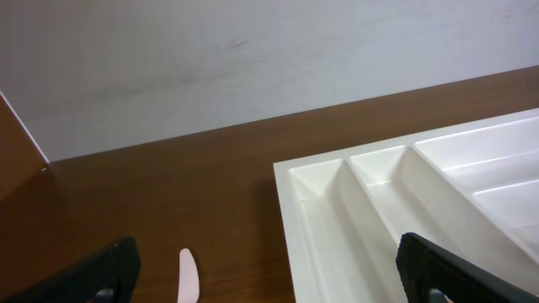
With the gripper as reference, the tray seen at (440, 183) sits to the right.
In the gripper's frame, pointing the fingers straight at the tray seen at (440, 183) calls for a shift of 17.8 cm to the right and 8.2 cm down.
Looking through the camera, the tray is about 28.3 cm away.
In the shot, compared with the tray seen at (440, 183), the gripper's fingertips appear lower.
